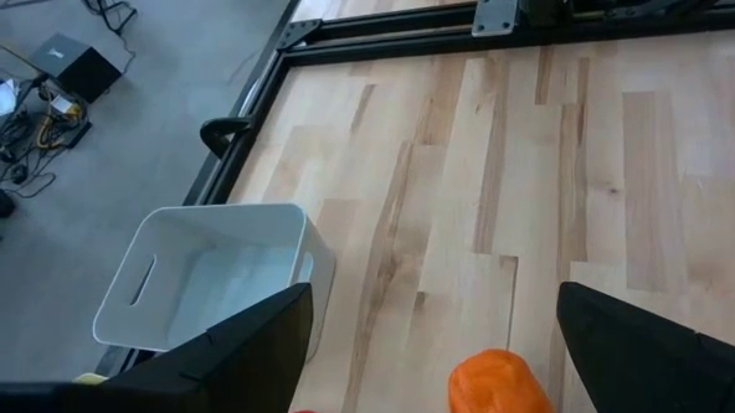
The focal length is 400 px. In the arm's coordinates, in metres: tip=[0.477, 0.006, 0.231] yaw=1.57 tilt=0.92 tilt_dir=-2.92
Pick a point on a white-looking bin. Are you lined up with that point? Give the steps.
White-looking bin: at (216, 256)
Going straight down, the gripper lands at: (495, 394)
Gap right in the image ≈ -0.299 m
Gap up in the image ≈ 0.168 m
Image right, in the arm's axes = (cos(yaw), sin(yaw)) = (cos(1.57), sin(1.57)) = (0.001, 1.000)
Image up, in the arm's axes = (-sin(yaw), cos(yaw)) = (-1.000, 0.001)
Move = gap right × image right + gap up × image up = -0.299 × (0.001, 1.000) + 0.168 × (-1.000, 0.001) = (-0.168, -0.299) m
Goal = tip + move = (0.477, 0.006) + (-0.168, -0.299) = (0.309, -0.293) m
Distance to move = √((-0.168)² + (-0.299)²) = 0.343 m
Lined up (within 0.02 m)? 0.343 ≥ 0.02, so no
